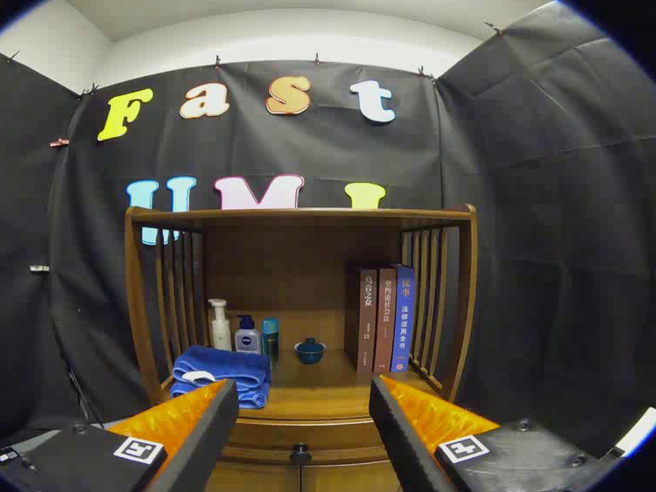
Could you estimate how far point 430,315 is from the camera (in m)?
0.572

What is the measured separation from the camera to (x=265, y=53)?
111.4 centimetres

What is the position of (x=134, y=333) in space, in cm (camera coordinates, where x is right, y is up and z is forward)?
(-31.9, -16.2, 37.6)

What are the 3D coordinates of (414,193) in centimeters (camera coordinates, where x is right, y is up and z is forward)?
(37.2, 26.0, 117.4)

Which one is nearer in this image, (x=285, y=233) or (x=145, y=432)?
(x=145, y=432)

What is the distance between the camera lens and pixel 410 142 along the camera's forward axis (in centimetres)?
117.8

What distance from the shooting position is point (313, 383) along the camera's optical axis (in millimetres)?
542

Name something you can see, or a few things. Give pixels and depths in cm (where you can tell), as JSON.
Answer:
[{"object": "small blue bowl", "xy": [310, 350], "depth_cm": 63.7}, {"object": "small dark knob", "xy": [300, 454], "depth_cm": 37.3}, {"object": "small blue-capped bottle", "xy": [247, 336], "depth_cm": 63.6}, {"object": "folded blue towel", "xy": [221, 373]}, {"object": "countertop", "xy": [321, 393], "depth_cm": 49.4}]

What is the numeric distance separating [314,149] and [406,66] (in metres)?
0.812

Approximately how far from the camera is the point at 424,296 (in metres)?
0.622

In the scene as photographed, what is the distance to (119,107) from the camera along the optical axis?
1008mm

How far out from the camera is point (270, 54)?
3.665 feet

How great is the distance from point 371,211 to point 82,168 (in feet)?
4.669

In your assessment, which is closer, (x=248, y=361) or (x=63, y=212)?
(x=248, y=361)

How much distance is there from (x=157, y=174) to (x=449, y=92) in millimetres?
1457

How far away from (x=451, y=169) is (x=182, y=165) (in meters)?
1.169

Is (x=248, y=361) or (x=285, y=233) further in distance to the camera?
(x=285, y=233)

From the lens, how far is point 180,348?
54.4 cm
